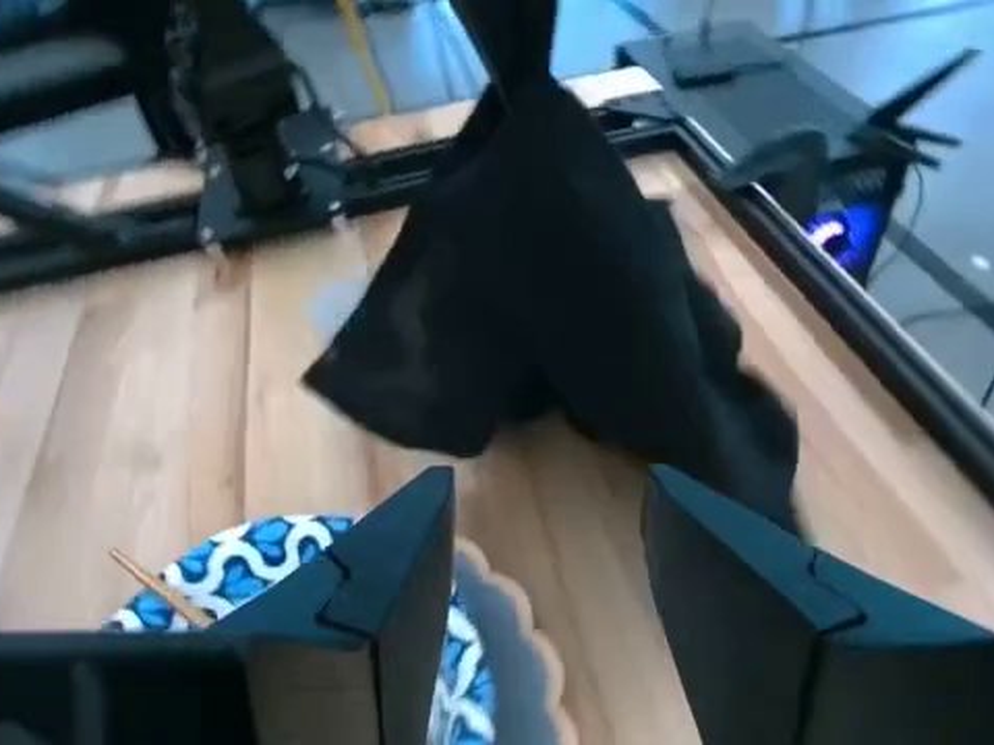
### The napkin @ column 549, row 330: how far in front of the fingers, along the direction the hand points? A rough figure will do.
~16 cm

